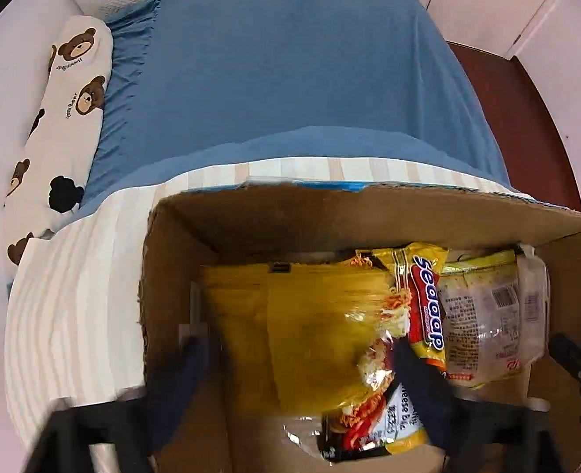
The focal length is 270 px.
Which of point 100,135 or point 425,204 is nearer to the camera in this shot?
point 425,204

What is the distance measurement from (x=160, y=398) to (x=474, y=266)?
22.0cm

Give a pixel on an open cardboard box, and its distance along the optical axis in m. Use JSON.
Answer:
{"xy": [180, 246], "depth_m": 0.124}

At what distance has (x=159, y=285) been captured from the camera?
10.1 centimetres

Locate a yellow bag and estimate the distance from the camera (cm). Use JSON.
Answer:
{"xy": [295, 317], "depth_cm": 15.4}

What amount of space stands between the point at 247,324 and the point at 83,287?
0.585ft

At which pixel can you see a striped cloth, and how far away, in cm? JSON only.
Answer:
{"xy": [75, 281], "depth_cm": 20.7}

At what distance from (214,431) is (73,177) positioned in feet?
2.63

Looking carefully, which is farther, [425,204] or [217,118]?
[217,118]

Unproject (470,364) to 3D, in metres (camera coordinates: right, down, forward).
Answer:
(0.136, 0.092, 0.154)

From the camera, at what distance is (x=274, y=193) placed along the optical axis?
10.7 cm

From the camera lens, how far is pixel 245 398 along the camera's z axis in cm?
16.4

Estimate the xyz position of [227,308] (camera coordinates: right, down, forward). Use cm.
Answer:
(-3.9, 4.4, 16.2)

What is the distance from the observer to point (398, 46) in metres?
0.61

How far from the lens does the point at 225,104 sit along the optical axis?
628mm

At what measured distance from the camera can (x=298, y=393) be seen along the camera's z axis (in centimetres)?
14.9

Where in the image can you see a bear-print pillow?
(66,114)

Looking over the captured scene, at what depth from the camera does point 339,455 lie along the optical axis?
0.468 feet

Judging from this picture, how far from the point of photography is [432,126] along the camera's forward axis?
0.55m

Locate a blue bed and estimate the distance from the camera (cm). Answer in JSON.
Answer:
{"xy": [295, 74], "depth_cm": 62.6}

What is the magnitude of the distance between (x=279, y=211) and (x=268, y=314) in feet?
0.22

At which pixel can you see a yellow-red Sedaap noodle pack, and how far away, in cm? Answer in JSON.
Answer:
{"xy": [423, 308], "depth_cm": 15.6}

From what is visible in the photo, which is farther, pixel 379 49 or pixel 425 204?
pixel 379 49
